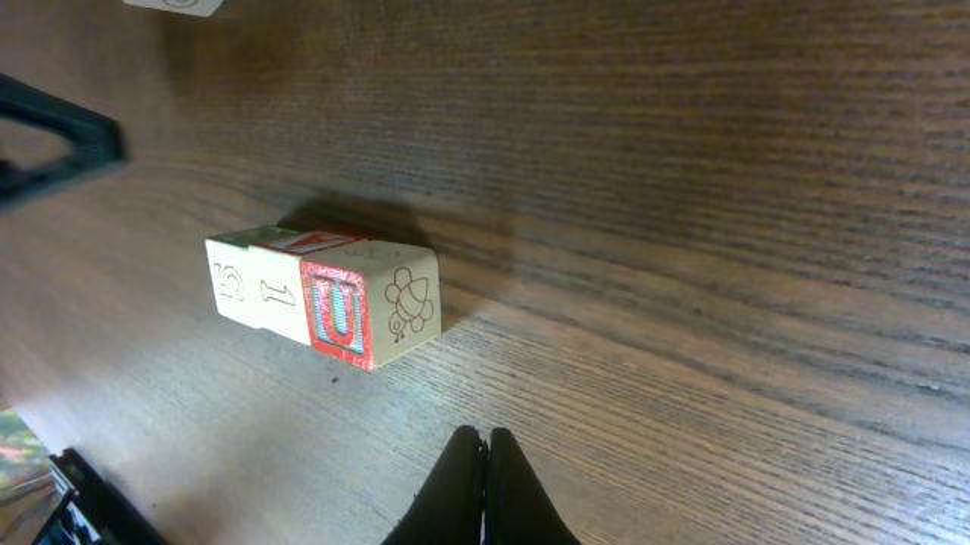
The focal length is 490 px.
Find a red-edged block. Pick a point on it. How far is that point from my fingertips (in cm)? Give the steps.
Where the fingertips would meet: at (479, 451), depth ≈ 9.5 cm
Red-edged block: at (335, 286), depth ≈ 14.4 cm
Ahead = object depth - fingertip depth = 14.4 - 9.5 = 4.9 cm
Right of the fingertips ≈ -4.2 cm
Down from the fingertips ≈ -3.0 cm
Total distance = √(ahead² + right² + down²) = √(4.9² + (-4.2)² + (-3.0)²) = 7.1 cm
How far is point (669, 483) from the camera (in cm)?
13.0
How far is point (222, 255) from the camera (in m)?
0.179
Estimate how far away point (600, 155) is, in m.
0.120
